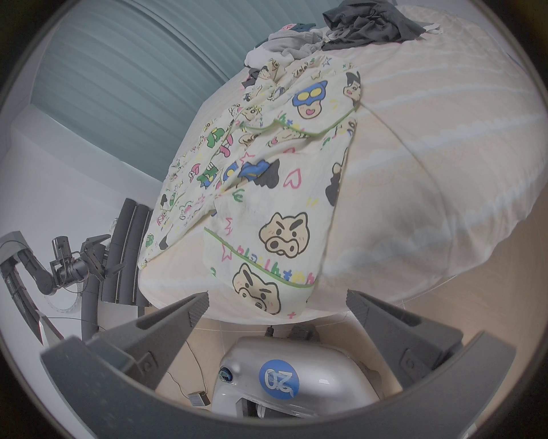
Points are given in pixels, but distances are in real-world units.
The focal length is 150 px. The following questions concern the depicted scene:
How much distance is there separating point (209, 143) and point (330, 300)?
0.35m

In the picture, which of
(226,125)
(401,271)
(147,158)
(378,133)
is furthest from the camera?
(147,158)

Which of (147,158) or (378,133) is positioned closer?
(378,133)

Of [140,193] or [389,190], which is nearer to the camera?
[389,190]

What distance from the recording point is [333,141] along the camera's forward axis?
0.13m

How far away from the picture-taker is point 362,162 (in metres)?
0.12

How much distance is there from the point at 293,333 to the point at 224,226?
42.2 centimetres

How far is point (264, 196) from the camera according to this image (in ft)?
0.47

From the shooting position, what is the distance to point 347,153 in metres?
0.12

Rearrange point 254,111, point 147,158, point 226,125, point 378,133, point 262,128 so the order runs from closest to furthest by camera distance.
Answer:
point 378,133 → point 262,128 → point 254,111 → point 226,125 → point 147,158

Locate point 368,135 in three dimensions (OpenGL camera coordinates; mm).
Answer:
(94, 83, -120)

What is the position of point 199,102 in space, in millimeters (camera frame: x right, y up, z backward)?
(-758, 1193, -1158)

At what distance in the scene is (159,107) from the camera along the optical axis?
106.4 cm

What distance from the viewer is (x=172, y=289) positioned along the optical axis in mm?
219

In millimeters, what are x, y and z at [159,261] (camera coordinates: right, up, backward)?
(-244, -88, -259)

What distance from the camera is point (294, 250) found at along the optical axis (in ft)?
0.38

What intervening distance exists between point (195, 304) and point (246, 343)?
14.15 inches

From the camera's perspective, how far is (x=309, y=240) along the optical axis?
0.370 feet

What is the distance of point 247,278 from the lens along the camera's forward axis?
12.7cm

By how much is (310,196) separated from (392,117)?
130mm

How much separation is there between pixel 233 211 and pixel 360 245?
0.408 feet

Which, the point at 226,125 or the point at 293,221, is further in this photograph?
the point at 226,125
